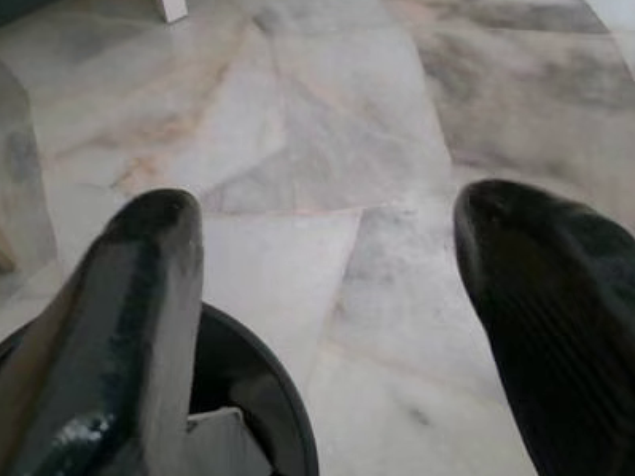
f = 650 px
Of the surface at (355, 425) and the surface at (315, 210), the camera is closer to the surface at (355, 425).
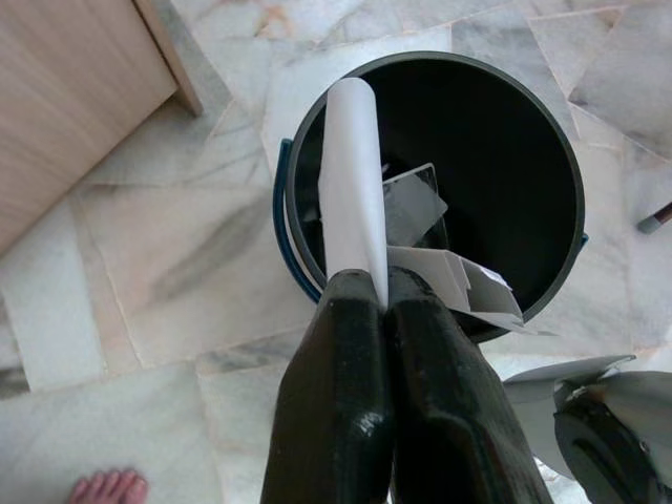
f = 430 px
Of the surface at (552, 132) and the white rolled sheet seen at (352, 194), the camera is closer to the white rolled sheet seen at (352, 194).
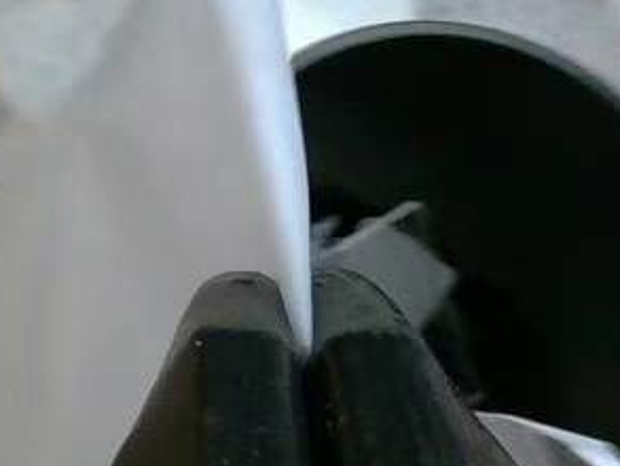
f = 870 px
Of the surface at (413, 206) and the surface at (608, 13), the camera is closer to the surface at (413, 206).
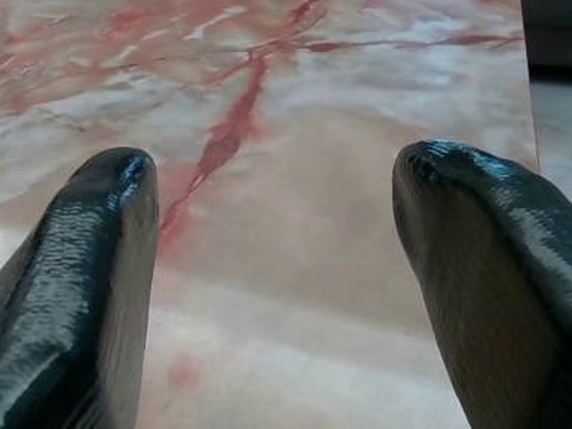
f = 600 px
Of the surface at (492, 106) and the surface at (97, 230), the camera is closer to the surface at (97, 230).
